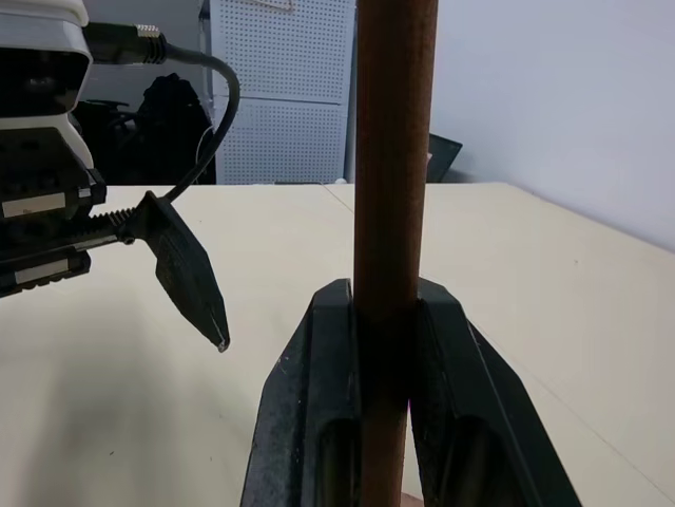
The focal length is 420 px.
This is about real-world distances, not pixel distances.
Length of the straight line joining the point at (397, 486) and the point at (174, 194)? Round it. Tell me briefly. Somewhere around 18 cm.
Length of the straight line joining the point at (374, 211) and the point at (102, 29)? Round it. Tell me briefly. Somewhere around 12 cm.
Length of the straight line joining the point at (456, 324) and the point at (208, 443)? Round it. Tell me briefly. Somewhere around 19 cm.
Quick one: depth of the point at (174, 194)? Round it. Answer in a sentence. It's 22 cm away.
